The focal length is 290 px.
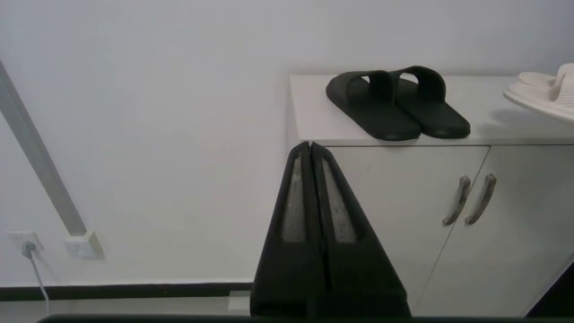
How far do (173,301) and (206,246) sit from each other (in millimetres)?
281

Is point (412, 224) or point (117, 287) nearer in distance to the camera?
point (412, 224)

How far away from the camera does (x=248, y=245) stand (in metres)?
0.891

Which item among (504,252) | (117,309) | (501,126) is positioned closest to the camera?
(501,126)

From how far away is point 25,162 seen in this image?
693mm

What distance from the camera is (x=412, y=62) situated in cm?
62.8

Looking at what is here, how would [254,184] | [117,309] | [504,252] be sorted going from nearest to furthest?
1. [504,252]
2. [254,184]
3. [117,309]

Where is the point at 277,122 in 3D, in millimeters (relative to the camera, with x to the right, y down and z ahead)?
(-16, -98, 674)

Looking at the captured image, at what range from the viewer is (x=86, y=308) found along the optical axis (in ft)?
3.063

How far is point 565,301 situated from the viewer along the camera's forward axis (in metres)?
0.601

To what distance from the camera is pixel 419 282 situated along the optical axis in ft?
1.870

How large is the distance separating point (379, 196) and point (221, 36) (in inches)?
16.89

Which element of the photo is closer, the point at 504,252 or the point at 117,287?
the point at 504,252

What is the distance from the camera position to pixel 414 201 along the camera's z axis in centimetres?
44.0

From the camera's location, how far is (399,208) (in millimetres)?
446

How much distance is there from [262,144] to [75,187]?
0.495 meters

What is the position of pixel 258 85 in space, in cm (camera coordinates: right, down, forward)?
(-5.6, -17.2, 63.2)

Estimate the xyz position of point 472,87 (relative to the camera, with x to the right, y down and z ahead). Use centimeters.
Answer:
(37.8, -15.6, 58.0)

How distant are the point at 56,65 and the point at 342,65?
587 millimetres

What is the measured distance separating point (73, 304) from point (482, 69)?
54.41 inches

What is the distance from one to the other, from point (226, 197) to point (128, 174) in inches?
9.82

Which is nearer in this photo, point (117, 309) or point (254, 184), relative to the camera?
point (254, 184)

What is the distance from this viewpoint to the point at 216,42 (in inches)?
22.90
